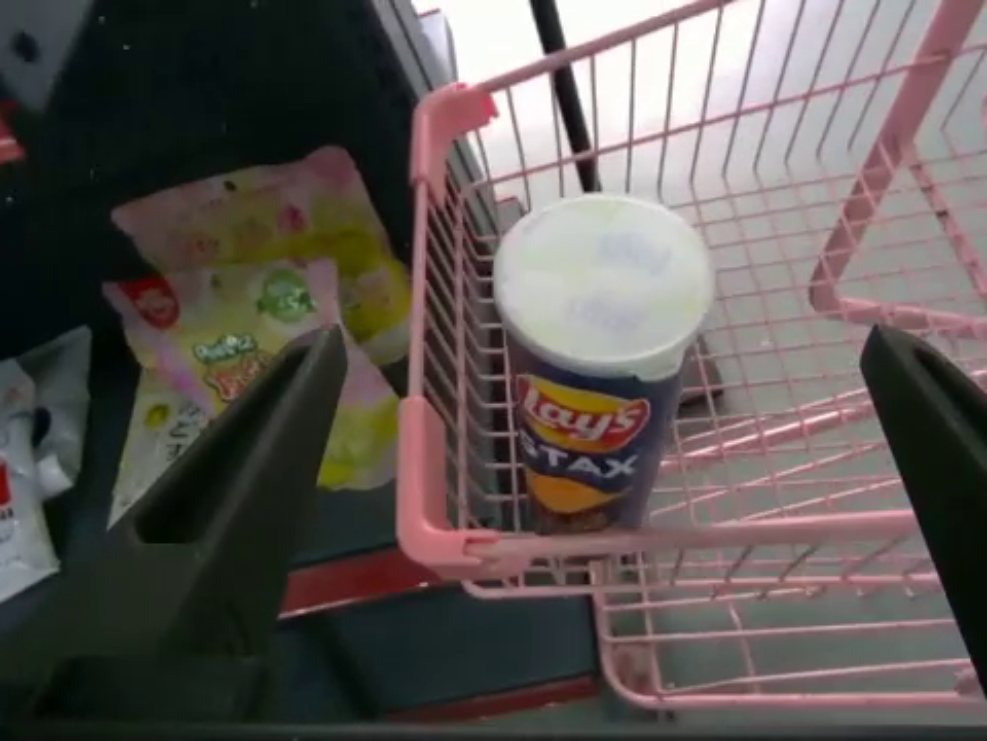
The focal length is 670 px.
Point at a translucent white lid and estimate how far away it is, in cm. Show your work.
Pixel: (603, 278)
Edge pixels: (493, 274), (712, 296)
Span in the image = sqrt((712 - 493)^2 + (296 - 274)^2) = 220 px
Actual span ≈ 6.7 cm
Depth = focal length * actual span / span in the image = 670 * 6.7 / 220 = 20.4 cm
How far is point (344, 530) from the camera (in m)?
0.526
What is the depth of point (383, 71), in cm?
47.4
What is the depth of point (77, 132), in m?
0.502
